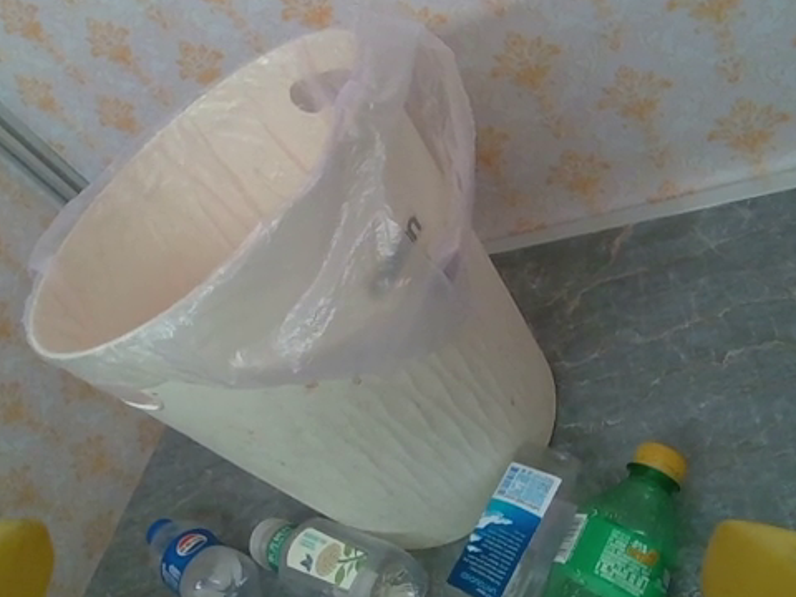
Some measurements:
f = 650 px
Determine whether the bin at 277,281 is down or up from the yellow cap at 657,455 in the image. up
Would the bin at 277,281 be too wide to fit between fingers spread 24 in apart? no
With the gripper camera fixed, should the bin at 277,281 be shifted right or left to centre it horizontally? right
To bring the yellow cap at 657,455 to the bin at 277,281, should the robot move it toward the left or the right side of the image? left
